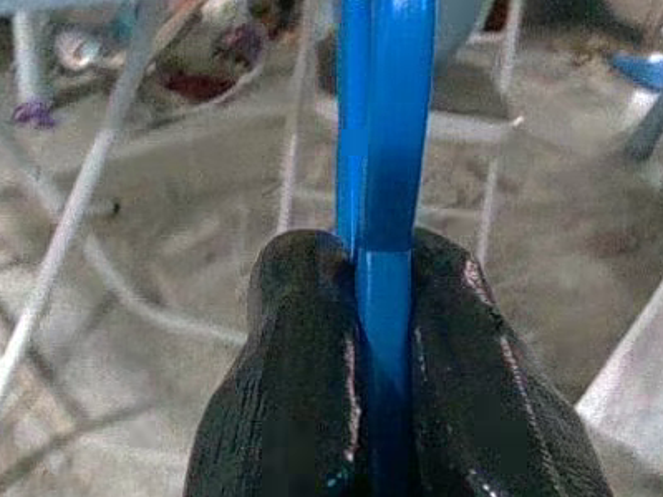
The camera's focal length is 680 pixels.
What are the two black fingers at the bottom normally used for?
Gripping and holding objects
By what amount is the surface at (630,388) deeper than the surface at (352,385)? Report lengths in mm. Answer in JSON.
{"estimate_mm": 886}
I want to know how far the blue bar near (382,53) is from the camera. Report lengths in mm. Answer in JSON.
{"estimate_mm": 74}
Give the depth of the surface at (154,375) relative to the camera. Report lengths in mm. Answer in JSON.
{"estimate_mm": 1081}
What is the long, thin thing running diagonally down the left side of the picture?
It is a white pole that looks like the leg of a frame or stand.
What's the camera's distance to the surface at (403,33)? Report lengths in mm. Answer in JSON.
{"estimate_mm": 73}
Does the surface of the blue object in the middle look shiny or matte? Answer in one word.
Shiny
